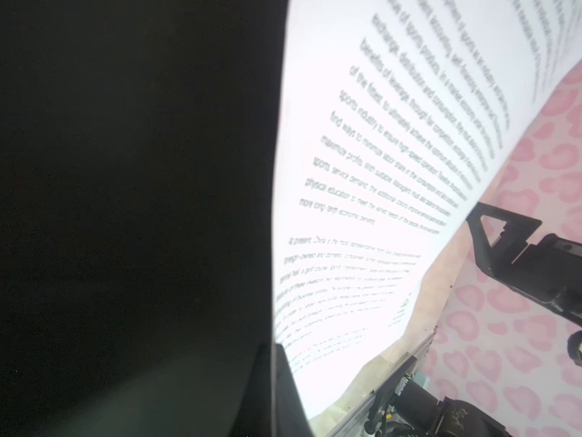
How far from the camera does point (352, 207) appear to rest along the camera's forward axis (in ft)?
0.34

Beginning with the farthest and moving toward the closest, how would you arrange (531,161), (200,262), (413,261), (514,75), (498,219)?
(531,161) > (498,219) > (413,261) > (514,75) > (200,262)

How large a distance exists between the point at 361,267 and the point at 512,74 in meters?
0.11

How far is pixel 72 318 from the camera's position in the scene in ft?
0.20

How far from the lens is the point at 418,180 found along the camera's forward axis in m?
0.13

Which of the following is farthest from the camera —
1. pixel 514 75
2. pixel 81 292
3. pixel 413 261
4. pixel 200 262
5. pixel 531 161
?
pixel 531 161

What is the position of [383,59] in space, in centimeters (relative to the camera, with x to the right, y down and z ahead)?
(2.8, -4.5, 7.7)

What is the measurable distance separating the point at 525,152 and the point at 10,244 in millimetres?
900

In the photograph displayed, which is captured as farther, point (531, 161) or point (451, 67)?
point (531, 161)

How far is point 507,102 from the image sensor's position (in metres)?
0.14

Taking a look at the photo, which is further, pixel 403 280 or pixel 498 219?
pixel 498 219

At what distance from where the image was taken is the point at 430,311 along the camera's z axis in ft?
1.76

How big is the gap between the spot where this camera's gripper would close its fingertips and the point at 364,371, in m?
0.27

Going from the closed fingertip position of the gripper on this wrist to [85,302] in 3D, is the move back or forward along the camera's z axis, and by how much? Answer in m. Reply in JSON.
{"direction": "back", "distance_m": 0.032}

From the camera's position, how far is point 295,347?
0.13 meters

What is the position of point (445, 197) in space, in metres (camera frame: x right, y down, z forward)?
(0.093, -0.012, 0.158)

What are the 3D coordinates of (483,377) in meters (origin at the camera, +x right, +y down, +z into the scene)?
(0.492, 0.382, 0.679)

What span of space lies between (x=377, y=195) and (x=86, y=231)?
4.13 inches

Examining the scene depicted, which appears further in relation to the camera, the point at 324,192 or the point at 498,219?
the point at 498,219

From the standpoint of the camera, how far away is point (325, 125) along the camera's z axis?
0.08m

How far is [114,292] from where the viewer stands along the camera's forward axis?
66 mm

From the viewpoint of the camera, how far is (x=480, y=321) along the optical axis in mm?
690

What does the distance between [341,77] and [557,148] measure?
829 millimetres

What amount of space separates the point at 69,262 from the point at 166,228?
0.079 ft

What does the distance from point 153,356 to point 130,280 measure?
31mm

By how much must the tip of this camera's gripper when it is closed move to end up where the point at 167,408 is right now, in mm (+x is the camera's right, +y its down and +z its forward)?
(-40, 20, 0)

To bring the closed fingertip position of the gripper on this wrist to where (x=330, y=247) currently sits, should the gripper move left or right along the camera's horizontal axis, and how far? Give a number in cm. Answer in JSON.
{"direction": "right", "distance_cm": 2.7}
